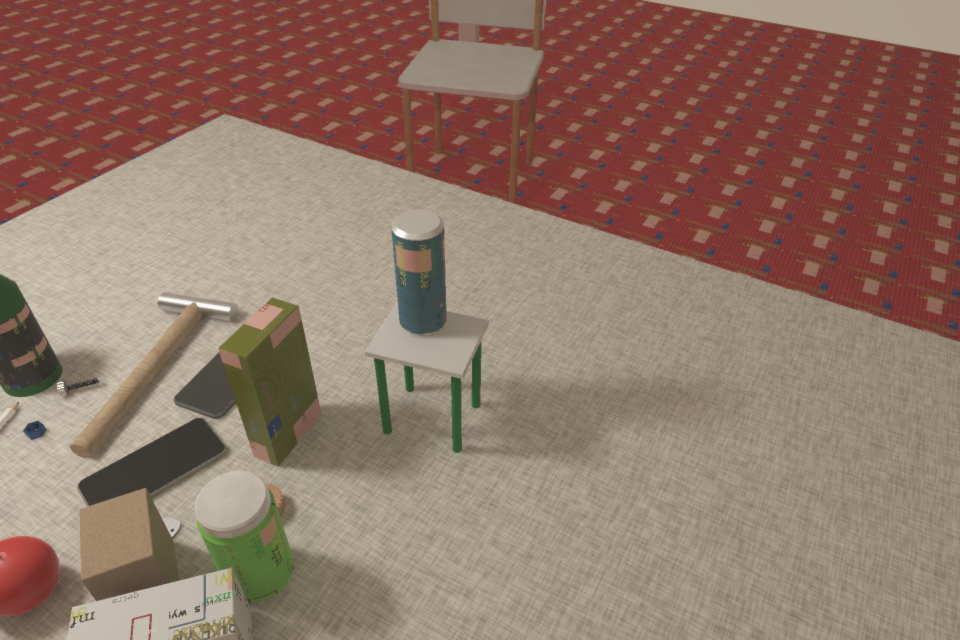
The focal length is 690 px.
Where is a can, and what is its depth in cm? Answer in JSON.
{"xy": [420, 271], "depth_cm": 69.6}
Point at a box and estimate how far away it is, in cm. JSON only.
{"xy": [272, 380], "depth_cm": 73.0}
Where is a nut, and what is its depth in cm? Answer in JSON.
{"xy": [33, 427], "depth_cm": 82.6}
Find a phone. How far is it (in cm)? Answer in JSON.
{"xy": [156, 464], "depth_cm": 78.3}
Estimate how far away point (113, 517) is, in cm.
63.2
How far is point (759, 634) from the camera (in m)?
0.65
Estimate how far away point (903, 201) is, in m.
2.61
